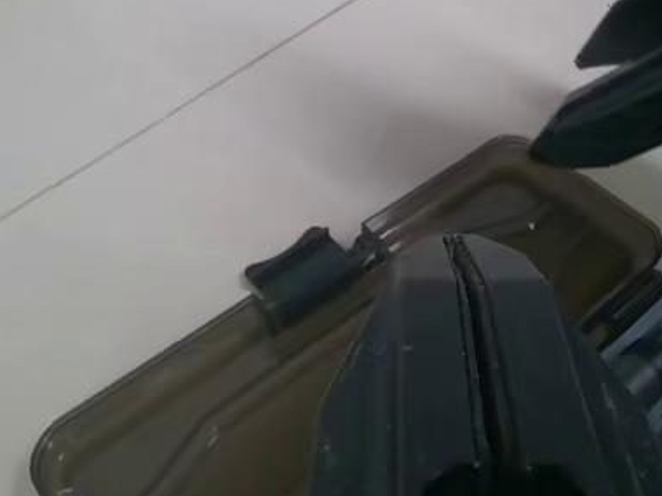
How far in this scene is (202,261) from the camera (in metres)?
0.255

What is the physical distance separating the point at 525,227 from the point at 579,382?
0.190 m

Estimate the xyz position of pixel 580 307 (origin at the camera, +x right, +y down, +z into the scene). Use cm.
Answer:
(8.3, 2.0, 22.5)

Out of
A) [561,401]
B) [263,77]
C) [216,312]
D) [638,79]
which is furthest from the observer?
[263,77]

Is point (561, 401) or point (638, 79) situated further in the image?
point (638, 79)

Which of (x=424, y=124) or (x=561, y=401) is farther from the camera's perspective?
(x=424, y=124)

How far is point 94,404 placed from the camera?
0.217m

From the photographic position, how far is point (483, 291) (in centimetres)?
7.3

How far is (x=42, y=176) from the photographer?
290 mm

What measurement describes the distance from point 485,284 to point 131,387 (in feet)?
0.556

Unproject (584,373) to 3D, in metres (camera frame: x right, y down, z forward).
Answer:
(0.025, 0.012, 0.066)

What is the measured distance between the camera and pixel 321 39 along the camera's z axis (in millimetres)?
339

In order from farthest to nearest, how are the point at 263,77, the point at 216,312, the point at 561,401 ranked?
1. the point at 263,77
2. the point at 216,312
3. the point at 561,401

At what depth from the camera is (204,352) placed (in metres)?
0.227

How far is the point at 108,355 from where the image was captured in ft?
0.764

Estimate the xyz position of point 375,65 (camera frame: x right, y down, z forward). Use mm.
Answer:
(21, -87, 323)

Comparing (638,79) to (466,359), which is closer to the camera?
(466,359)

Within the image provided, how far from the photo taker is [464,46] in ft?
1.076

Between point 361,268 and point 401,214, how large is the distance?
2.9 centimetres

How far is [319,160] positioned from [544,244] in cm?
9.7

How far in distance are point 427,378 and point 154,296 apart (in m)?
0.196

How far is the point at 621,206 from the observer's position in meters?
0.247

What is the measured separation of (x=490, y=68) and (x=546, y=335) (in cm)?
26.8
